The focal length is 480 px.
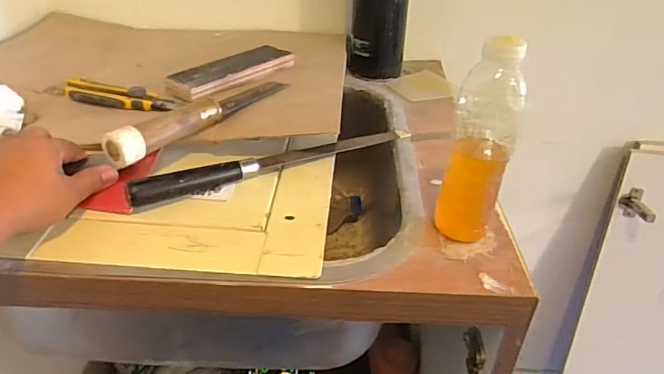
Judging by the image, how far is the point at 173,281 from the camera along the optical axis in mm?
403

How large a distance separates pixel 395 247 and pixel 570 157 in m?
0.739

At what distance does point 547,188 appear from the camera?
1073 mm

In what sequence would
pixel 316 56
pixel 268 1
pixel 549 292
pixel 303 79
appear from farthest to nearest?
pixel 549 292 → pixel 268 1 → pixel 316 56 → pixel 303 79

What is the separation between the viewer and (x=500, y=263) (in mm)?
424

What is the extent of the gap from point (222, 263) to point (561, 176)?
86.4cm

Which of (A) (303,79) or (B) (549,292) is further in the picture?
(B) (549,292)

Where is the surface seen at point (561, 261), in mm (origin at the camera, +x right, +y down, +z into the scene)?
(530, 172, 1115)

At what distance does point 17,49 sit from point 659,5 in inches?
43.99

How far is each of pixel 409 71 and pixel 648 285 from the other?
0.665 m

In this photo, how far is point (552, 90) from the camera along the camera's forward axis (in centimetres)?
104.4

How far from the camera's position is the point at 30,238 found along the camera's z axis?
1.390 ft

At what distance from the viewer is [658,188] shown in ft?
2.903

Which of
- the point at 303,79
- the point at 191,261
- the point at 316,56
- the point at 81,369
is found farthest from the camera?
the point at 81,369

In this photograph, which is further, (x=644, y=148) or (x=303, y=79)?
(x=644, y=148)

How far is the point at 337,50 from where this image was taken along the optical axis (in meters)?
0.759

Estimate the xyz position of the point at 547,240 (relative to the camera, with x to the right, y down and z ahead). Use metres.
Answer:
(0.483, 0.121, 1.086)

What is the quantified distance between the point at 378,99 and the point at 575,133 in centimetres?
51.9

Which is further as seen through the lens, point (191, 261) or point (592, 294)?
point (592, 294)

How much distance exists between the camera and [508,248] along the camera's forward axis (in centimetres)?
44.4

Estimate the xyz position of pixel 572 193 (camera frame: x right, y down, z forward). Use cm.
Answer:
(50.5, 1.3, 101.6)

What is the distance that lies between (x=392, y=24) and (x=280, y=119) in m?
0.316

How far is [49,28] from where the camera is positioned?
0.794 m
